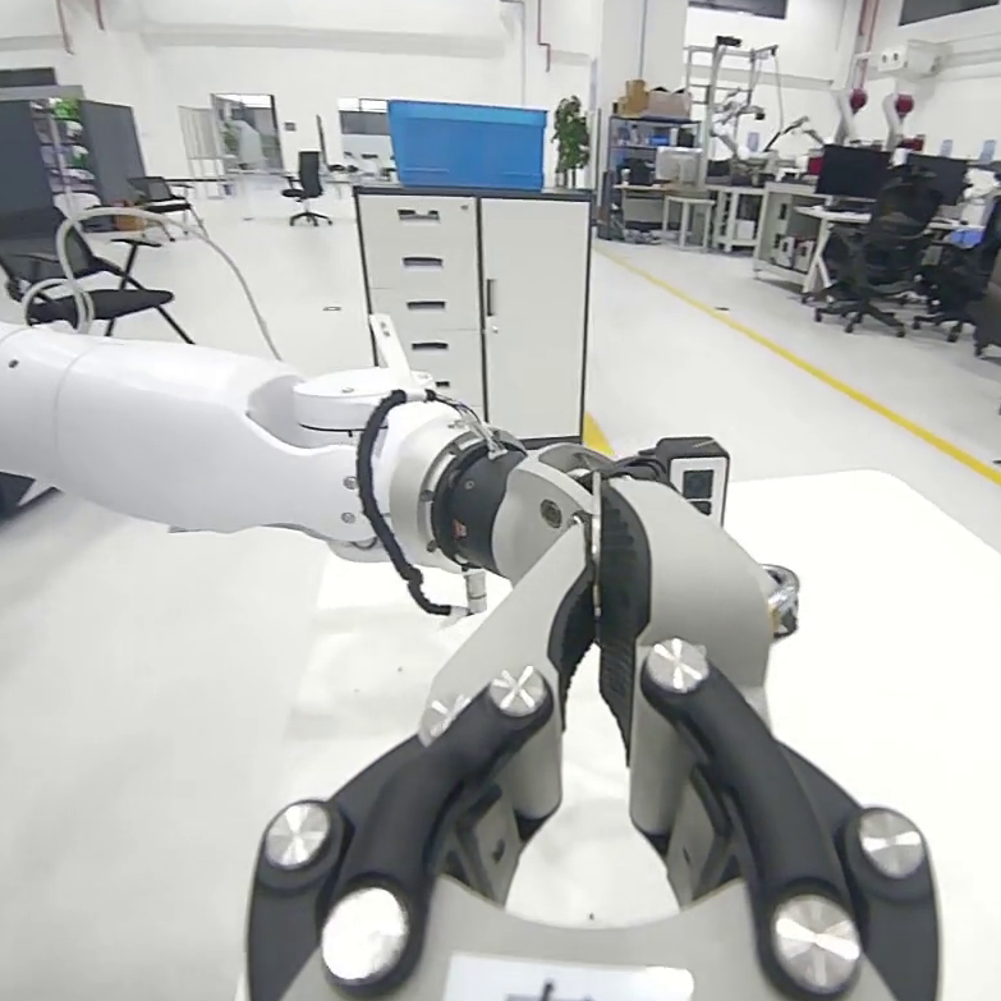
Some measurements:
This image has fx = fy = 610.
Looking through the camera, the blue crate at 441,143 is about 6.0 ft away.
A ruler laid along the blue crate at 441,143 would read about 1.5 ft.
